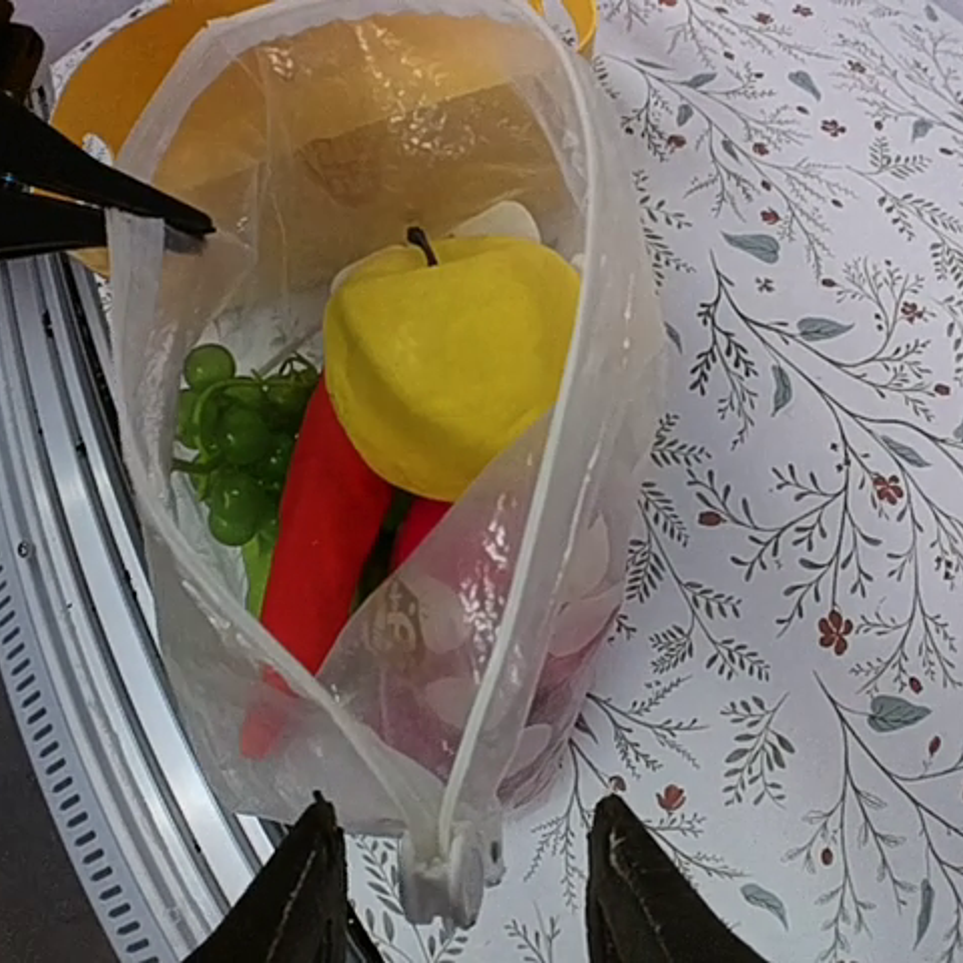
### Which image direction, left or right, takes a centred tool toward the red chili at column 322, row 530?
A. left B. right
A.

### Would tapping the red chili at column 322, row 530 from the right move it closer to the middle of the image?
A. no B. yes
A.

